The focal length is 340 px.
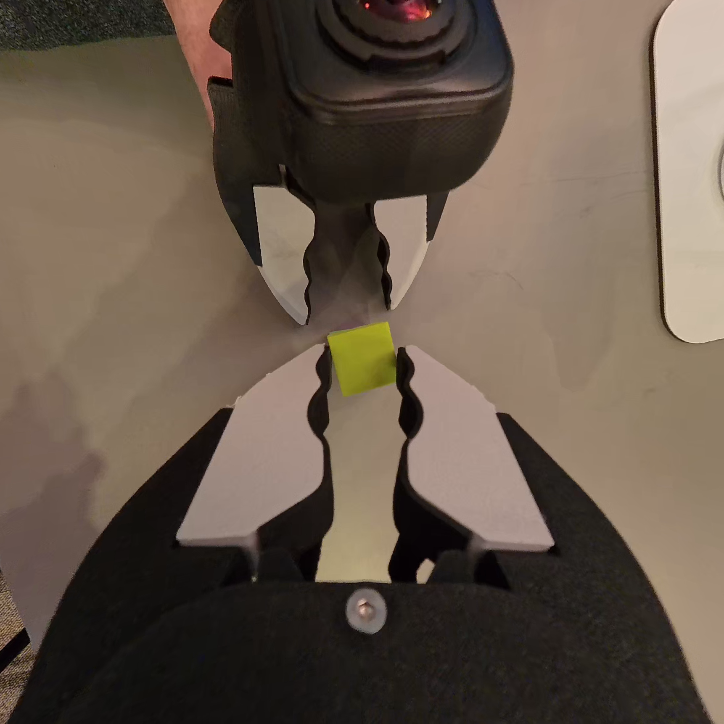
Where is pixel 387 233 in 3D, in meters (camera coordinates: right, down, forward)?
(0.013, -0.065, 0.177)

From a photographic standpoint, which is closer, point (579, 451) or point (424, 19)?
point (424, 19)

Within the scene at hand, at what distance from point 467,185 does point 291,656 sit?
257 millimetres

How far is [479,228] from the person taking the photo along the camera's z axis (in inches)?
9.26

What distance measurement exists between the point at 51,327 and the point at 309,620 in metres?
0.263

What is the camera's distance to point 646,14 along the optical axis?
228 millimetres

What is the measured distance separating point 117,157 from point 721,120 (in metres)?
0.394

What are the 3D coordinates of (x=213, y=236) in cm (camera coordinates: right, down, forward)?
(-9.5, -7.9, 22.2)

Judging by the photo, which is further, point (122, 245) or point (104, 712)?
point (122, 245)

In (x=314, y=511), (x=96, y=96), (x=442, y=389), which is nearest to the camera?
(x=314, y=511)

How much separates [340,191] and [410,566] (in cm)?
27.4

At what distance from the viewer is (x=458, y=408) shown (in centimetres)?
9.3

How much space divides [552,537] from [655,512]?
30.8cm

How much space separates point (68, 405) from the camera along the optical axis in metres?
0.224

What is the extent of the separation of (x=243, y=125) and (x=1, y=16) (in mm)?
165

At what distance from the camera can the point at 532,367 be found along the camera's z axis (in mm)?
249

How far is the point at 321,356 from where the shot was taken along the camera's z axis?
4.61 inches

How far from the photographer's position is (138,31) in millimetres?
194

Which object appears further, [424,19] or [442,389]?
[442,389]

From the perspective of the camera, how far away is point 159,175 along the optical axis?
21.5cm

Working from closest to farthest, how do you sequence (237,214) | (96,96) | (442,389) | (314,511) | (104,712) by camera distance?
1. (104,712)
2. (314,511)
3. (442,389)
4. (237,214)
5. (96,96)

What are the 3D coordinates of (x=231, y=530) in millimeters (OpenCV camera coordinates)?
(-24, 32, 62)

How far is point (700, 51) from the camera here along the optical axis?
230 mm
